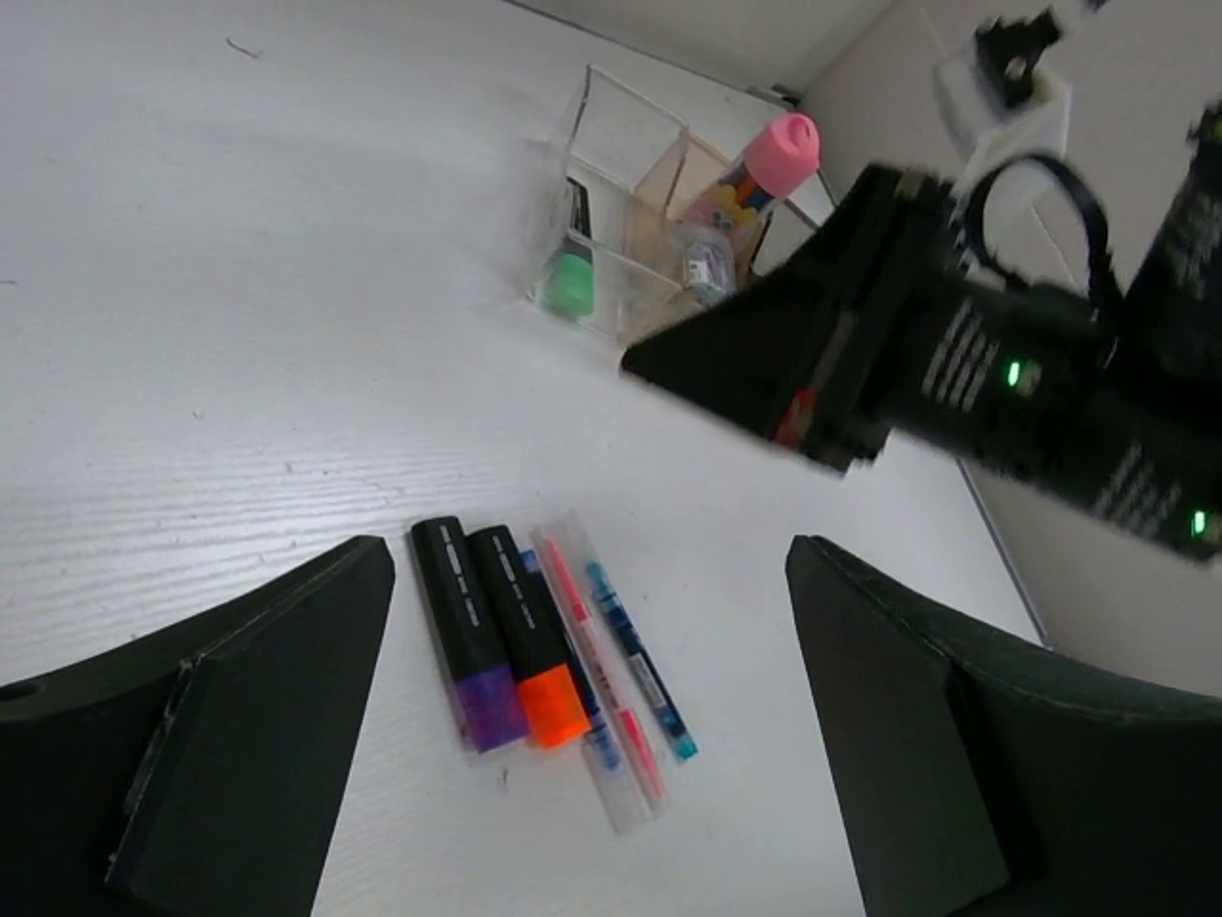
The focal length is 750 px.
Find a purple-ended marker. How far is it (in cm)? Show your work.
Location: (464, 640)
Opposite edges: (433, 519), (502, 744)
Span in the image = √((502 − 433)² + (744 − 519)²) = 235 px
Physical span ≈ 10.1 cm
Distance from the camera = focal length × physical span ÷ span in the image = 750 × 10.1 ÷ 235 = 32.2 cm
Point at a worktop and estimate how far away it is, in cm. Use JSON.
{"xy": [230, 287], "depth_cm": 33.3}
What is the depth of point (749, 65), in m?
0.785
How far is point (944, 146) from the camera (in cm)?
75.6
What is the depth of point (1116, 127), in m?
0.644
